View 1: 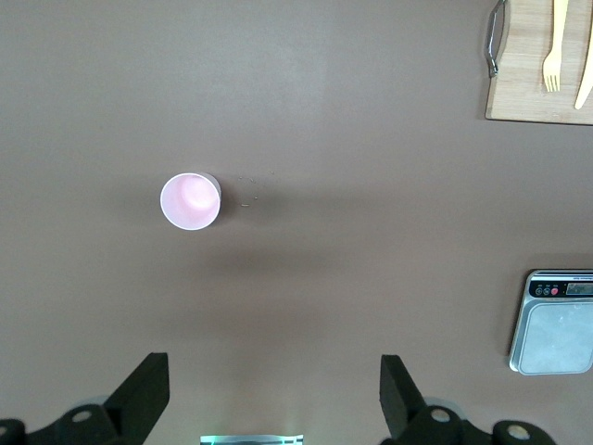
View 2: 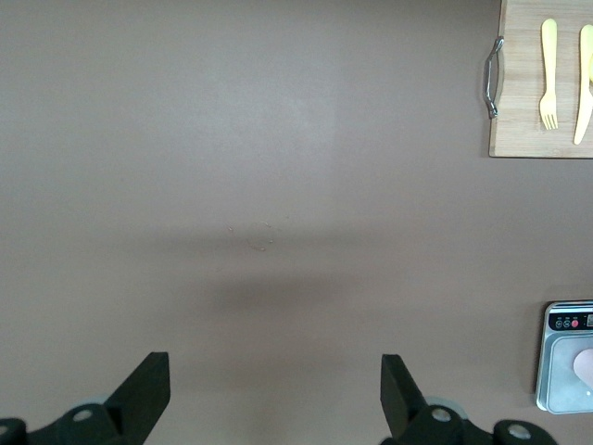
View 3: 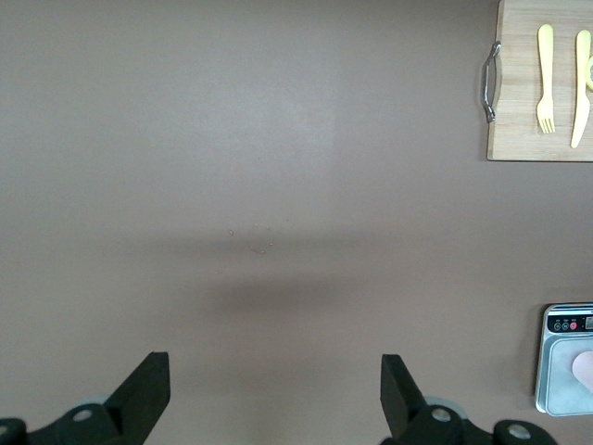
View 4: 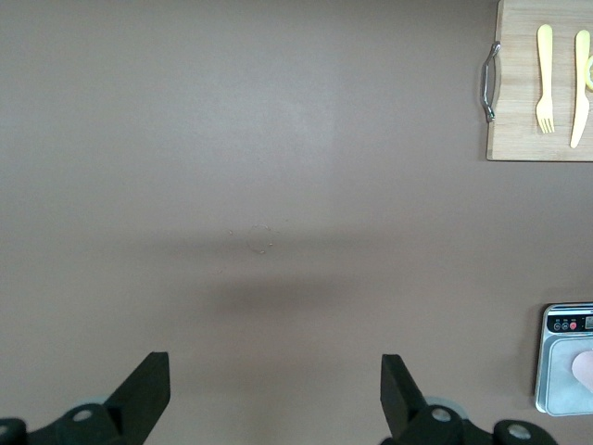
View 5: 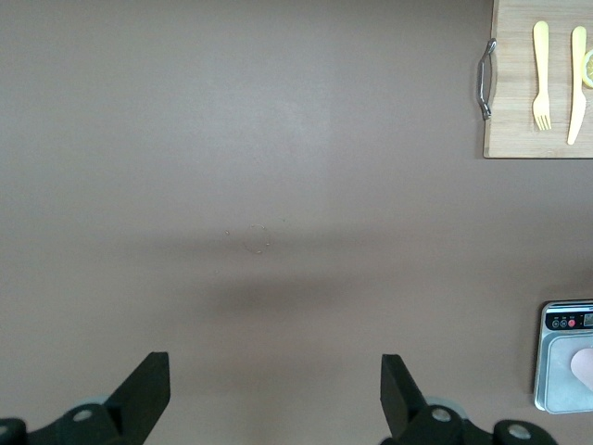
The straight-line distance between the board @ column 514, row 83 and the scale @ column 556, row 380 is 50.5 centimeters.
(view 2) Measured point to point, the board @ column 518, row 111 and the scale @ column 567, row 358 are 42.5 centimeters apart.
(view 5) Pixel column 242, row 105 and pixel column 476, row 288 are 49.0 centimeters apart.
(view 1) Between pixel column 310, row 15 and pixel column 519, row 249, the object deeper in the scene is pixel column 519, row 249.
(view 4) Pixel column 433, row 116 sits 56.1 centimeters from the camera.
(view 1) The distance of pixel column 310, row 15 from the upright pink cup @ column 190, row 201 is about 31.4 centimeters.
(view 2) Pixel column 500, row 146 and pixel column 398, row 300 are 29.5 centimeters apart.
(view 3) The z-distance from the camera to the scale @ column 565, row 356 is 61.2 centimeters.
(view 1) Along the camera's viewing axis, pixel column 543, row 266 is 63.0 centimeters out.
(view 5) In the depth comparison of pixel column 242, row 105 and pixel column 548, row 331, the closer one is pixel column 242, row 105.
